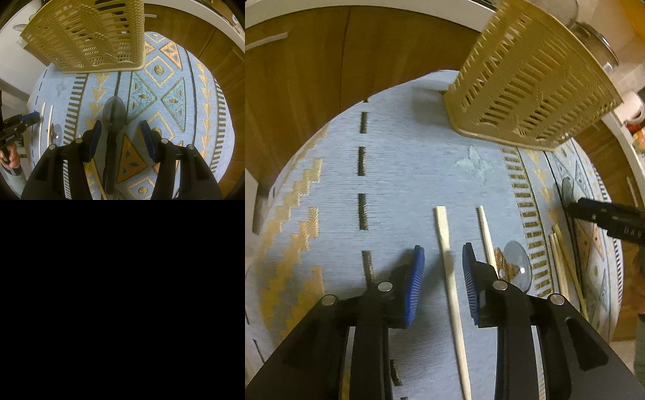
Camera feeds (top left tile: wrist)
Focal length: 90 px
The dark spoon located at [114, 114] has a depth from the camera of 13.6 cm.
The range from the camera to the point at [138, 155] is 11.7 cm.
The basket located at [92, 38] sits 9.0 cm from the camera.
